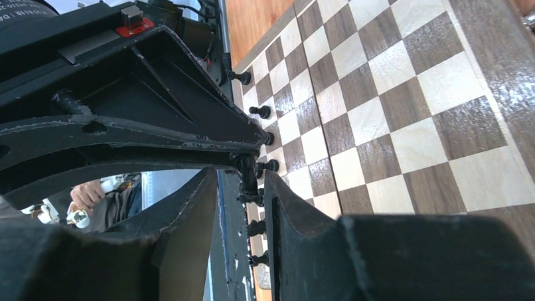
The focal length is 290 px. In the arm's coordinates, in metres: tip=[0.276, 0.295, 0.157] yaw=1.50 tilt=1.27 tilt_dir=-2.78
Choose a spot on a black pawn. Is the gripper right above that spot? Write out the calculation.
Black pawn: at (264, 111)
Where the gripper would land: (242, 174)
Error right in the image ≈ -0.124 m (measured parallel to the ground, though from here the point appears right of the landing spot)
Error up in the image ≈ 0.080 m
Image right, in the arm's axes = (cos(yaw), sin(yaw)) = (cos(1.50), sin(1.50)) = (0.071, 0.997)
Image up, in the arm's axes = (-sin(yaw), cos(yaw)) = (-0.997, 0.071)
Move = error right · image right + error up · image up = -0.124 · (0.071, 0.997) + 0.080 · (-0.997, 0.071) = (-0.089, -0.118) m
New position = tip + move = (0.276, 0.295) + (-0.089, -0.118) = (0.187, 0.177) m
Distance to move = √((-0.089)² + (-0.118)²) = 0.148 m
Lined up (within 0.02 m)? 0.148 ≥ 0.02, so no
